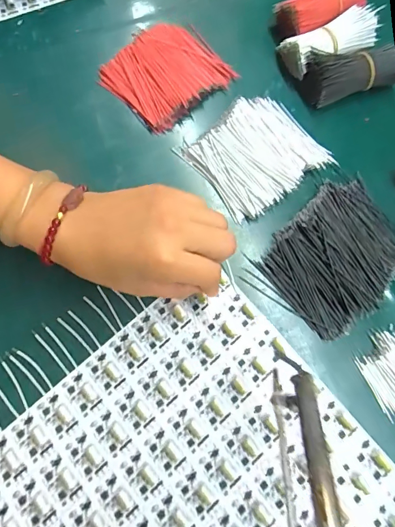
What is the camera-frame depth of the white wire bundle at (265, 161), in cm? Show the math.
Edges: (216, 192), (301, 125)
True size across the view ≈ 9.7 cm
Size in the image = √((301 - 216)² + (192 - 125)²) = 108 px
Focal length ≈ 390 px
Depth = focal length · true size / size in the image = 390 · 9.7 / 108 = 35.0 cm
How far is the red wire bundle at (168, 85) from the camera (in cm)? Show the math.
Edges: (130, 108), (205, 42)
True size across the view ≈ 9.7 cm
Size in the image = √((205 - 130)² + (108 - 42)²) = 100 px
Depth = focal length · true size / size in the image = 390 · 9.7 / 100 = 37.8 cm
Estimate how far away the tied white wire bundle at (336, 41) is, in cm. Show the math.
Edges: (280, 57), (384, 5)
True size across the view ≈ 11.3 cm
Size in the image = √((384 - 280)² + (57 - 5)²) = 116 px
Depth = focal length · true size / size in the image = 390 · 11.3 / 116 = 38.0 cm
